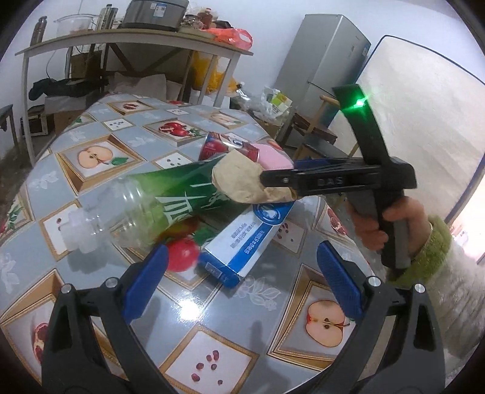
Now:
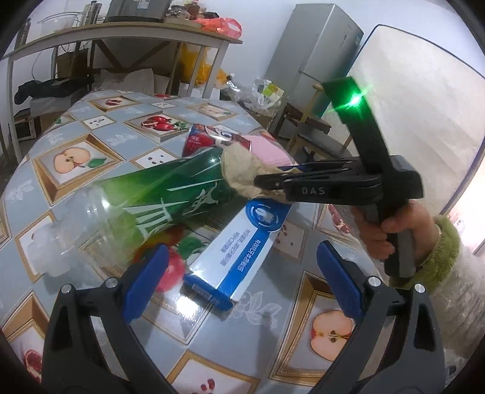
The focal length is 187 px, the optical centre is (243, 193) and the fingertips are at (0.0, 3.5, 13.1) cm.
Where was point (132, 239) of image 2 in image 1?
[158, 224]
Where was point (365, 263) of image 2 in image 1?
[360, 262]
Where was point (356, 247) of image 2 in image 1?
[352, 247]
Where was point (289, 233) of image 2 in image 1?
[290, 231]
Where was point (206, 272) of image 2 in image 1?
[218, 253]
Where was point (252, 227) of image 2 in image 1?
[258, 220]
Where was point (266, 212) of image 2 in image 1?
[270, 210]
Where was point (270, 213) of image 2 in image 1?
[273, 210]
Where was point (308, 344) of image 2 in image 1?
[303, 328]
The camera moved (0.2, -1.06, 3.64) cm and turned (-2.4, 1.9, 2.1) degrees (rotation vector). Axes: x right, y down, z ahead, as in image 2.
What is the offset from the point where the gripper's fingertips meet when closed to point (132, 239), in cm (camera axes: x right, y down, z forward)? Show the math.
Same point in image 1: (158, 224)
Lens distortion: too large to triangulate
Depth by eye ≈ 11.8 cm
Right of the camera ≈ -8.3 cm
Down from the camera ≈ 3.5 cm
From the fingertips = (right, down, depth) - fingertips = (-8.3, 3.5, 11.8) - (0.0, 3.5, 13.1) = (-8.3, 0.0, -1.3) cm
Between the fingers? no
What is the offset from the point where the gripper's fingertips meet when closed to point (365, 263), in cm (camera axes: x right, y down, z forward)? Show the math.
Same point in image 1: (360, 262)
Lens distortion: too large to triangulate
Depth by eye ≈ 23.7 cm
Right of the camera ≈ 19.5 cm
Down from the camera ≈ 11.2 cm
From the fingertips = (right, down, depth) - fingertips = (19.5, 11.2, 23.7) - (0.0, 3.5, 13.1) = (19.5, 7.7, 10.6) cm
Between the fingers? no
